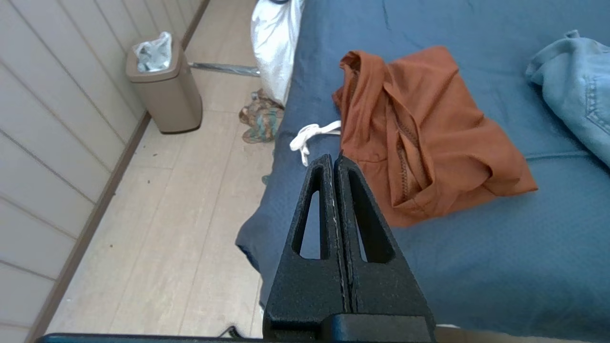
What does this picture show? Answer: A black gripper points toward a rust-coloured garment on a bed with dark blue bedding, with light blue denim to the right and a trash bin on the wooden floor to the left.
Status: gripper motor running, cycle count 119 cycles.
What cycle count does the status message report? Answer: 119 cycles
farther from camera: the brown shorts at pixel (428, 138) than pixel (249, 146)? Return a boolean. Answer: false
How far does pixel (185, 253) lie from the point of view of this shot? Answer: 1016 mm
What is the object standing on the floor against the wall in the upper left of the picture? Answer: A trash bin
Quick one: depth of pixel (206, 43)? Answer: 1527 mm
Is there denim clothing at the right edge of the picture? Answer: Yes, a piece of light blue denim lies at the right edge.
